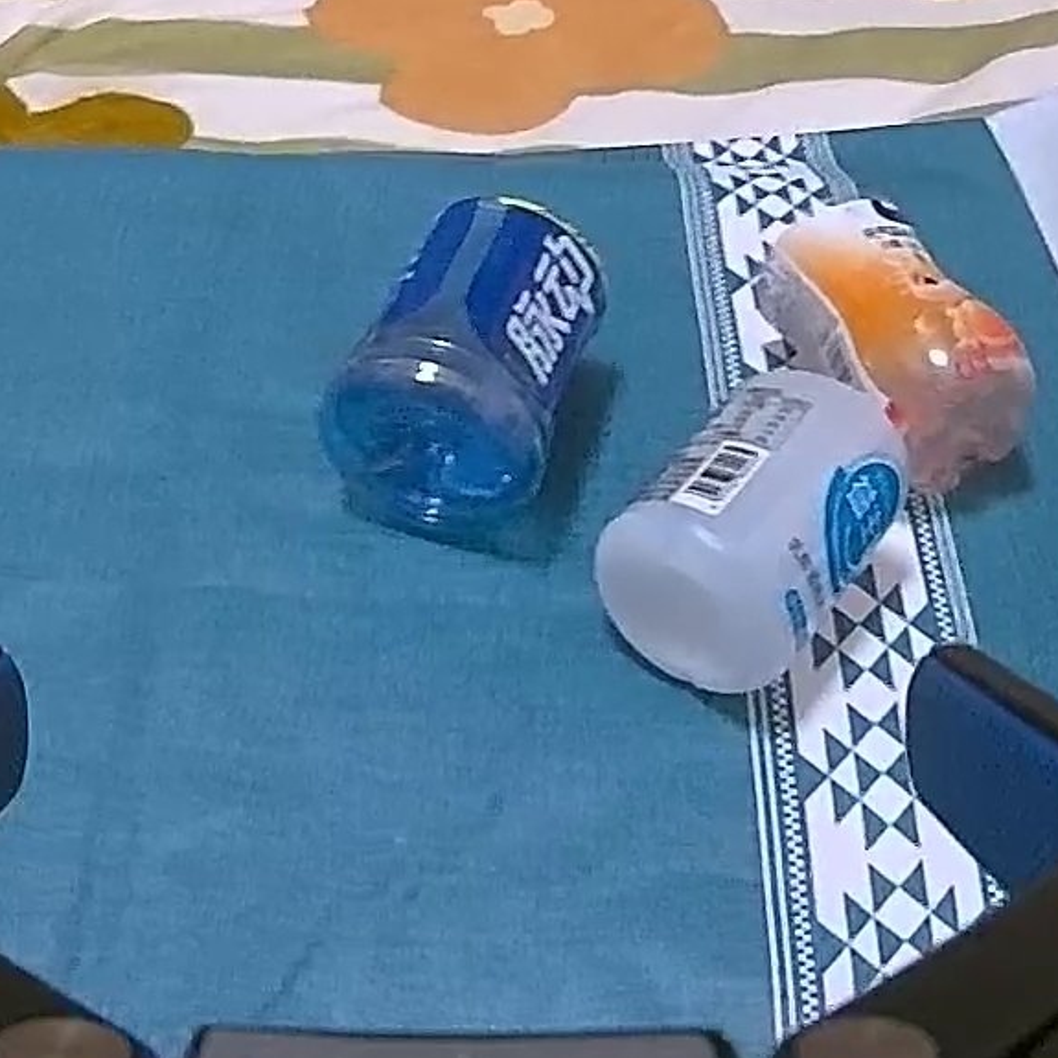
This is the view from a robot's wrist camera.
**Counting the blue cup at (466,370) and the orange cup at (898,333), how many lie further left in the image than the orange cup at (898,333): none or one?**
one

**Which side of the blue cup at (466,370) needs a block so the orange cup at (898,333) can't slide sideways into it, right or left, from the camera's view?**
right

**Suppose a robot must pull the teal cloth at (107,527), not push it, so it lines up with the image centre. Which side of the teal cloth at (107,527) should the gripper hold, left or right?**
right

